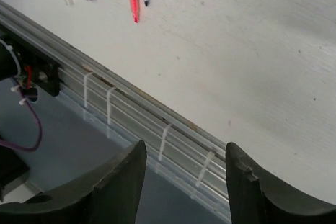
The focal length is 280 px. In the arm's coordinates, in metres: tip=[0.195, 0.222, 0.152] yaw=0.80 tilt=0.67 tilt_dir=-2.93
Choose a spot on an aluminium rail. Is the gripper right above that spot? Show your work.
Aluminium rail: pixel (147, 120)
Spot straight below the gripper: (276, 69)
Gap right in the image ≈ -0.165 m
Gap up in the image ≈ -0.110 m
Image right, in the arm's axes = (cos(yaw), sin(yaw)) = (cos(0.80), sin(0.80)) = (0.697, 0.717)
Image up, in the arm's axes = (-sin(yaw), cos(yaw)) = (-0.717, 0.697)
Move = gap right × image right + gap up × image up = -0.165 × (0.697, 0.717) + (-0.110) × (-0.717, 0.697) = (-0.036, -0.195) m
New position = tip + move = (0.195, 0.222) + (-0.036, -0.195) = (0.159, 0.027) m
Distance to move = √((-0.036)² + (-0.195)²) = 0.198 m
Lined up (within 0.02 m)? 0.198 ≥ 0.02, so no
